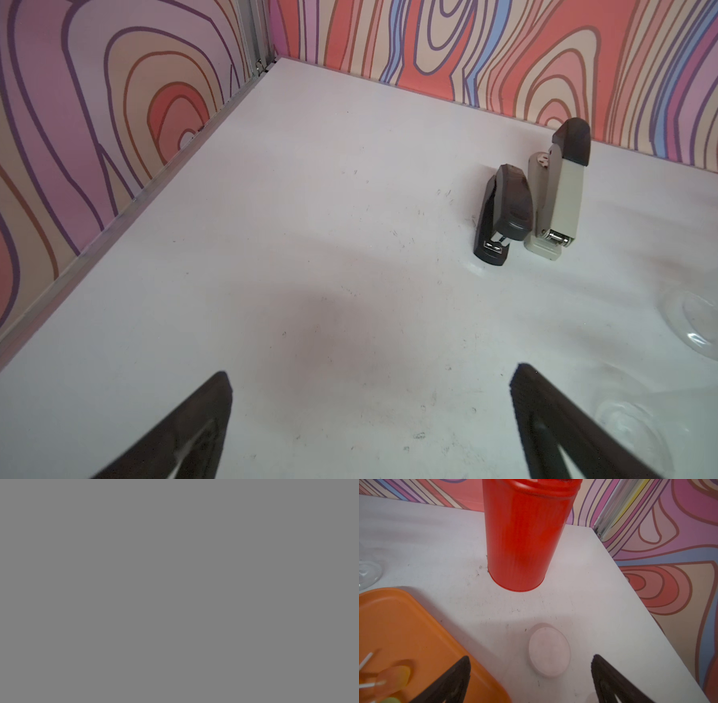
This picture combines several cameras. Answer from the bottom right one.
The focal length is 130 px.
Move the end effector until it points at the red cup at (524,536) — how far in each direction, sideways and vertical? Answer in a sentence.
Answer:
The alignment correction needed for the red cup at (524,536) in the tool frame is 1.0 centimetres left and 7.6 centimetres up.
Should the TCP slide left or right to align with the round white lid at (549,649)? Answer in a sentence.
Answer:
To center on the round white lid at (549,649), the arm must translate right.
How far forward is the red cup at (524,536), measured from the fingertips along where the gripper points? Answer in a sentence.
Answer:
Moving straight along its axis, the tool tip reaches the level of the red cup at (524,536) after 8.0 centimetres.
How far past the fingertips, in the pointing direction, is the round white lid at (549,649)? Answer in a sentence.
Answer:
Moving straight along its axis, the tool tip reaches the level of the round white lid at (549,649) after 4.7 centimetres.
